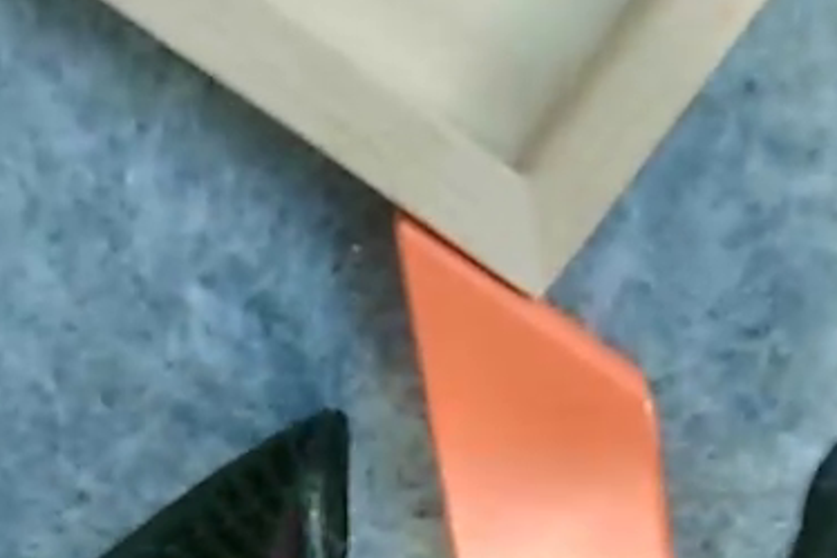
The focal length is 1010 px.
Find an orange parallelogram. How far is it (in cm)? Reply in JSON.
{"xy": [549, 482], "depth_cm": 11.2}
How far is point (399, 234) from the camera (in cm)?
10.7
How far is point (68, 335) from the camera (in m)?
0.11
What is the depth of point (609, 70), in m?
0.10
